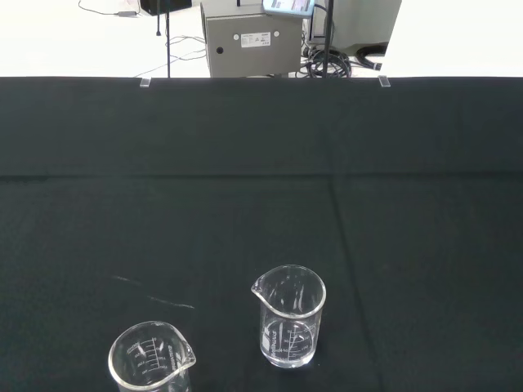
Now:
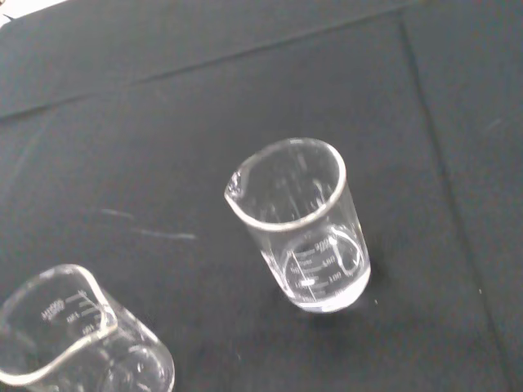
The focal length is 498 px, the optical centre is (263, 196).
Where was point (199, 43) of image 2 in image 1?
[184, 157]
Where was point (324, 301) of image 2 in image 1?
[292, 361]
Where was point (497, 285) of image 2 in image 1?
[384, 363]
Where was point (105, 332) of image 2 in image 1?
[190, 365]
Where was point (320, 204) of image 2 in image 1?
[298, 302]
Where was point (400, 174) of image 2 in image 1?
[332, 288]
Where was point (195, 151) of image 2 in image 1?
[190, 244]
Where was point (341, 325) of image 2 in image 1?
[299, 377]
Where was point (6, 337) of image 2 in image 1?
[116, 361]
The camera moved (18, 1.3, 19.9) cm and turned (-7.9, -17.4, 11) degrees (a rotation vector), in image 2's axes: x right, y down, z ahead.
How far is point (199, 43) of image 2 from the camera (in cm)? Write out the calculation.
Match in image 1: (184, 157)
Lens distortion: small
Without the rotation = (184, 157) rotated by (7.9, 17.4, -11) degrees = (323, 88)
Shift in x = 323 - 199 = 124 px
Pixels from centre = 323 - 263 = 60 px
Depth = (focal length * move right - pixels from centre * move ahead) / shift = (498 * 18 - 60 * 19.9) / 124 = (8964 - 1194) / 124 = 7770 / 124 = 62.7 cm
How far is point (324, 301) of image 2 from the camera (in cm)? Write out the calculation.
Match in image 1: (292, 361)
Lens distortion: small
Without the rotation = (292, 361) rotated by (7.9, 17.4, -11) degrees = (473, 273)
Shift in x = 473 - 324 = 149 px
Pixels from centre = 473 - 263 = 210 px
Depth = (focal length * move right - pixels from centre * move ahead) / shift = (498 * 18 - 210 * 19.9) / 149 = (8964 - 4179) / 149 = 4785 / 149 = 32.1 cm
